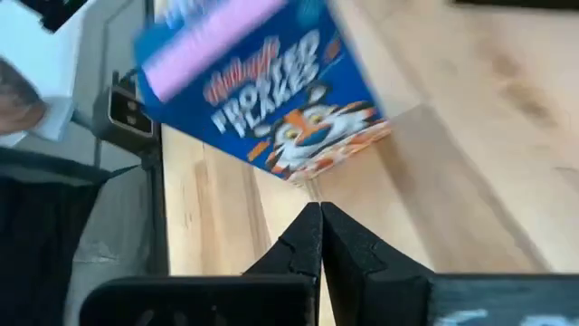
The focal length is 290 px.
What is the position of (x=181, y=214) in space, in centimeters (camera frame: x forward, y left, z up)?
(24.6, 9.6, -4.3)

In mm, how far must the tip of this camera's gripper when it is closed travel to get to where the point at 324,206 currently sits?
10

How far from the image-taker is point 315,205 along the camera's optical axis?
10.2cm

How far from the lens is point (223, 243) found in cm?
21.5

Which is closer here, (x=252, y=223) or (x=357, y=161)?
(x=357, y=161)

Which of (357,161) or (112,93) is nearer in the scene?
(357,161)

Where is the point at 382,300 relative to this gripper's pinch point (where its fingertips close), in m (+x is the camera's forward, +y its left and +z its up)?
(-0.060, -0.004, -0.005)

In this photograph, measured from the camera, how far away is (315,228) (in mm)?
80

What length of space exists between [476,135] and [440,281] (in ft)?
0.495

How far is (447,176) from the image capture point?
0.158 metres

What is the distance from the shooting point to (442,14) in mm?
196

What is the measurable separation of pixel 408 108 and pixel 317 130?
7.2 cm

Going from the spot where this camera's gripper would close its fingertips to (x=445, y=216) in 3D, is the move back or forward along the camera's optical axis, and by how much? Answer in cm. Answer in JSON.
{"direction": "forward", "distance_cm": 4.3}

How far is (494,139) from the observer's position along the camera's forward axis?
0.506 feet

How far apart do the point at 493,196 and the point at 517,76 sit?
0.230 ft

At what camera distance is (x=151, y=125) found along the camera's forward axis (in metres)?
0.290

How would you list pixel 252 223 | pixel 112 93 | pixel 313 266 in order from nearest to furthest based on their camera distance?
pixel 313 266, pixel 252 223, pixel 112 93

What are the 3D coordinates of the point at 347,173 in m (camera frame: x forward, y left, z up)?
(0.187, -0.033, -0.006)

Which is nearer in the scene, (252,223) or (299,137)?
(299,137)

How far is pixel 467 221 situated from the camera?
0.147m

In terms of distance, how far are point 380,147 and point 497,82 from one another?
73mm

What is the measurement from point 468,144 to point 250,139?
0.387 feet

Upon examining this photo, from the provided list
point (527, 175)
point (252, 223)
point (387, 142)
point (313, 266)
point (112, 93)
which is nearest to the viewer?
point (313, 266)

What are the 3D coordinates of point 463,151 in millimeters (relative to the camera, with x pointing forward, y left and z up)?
(159, -91, 6)

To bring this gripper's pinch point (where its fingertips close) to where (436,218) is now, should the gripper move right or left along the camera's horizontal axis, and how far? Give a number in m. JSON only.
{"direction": "right", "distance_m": 0.064}

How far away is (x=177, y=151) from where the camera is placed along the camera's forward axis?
10.98 inches

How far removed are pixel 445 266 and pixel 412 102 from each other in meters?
0.097
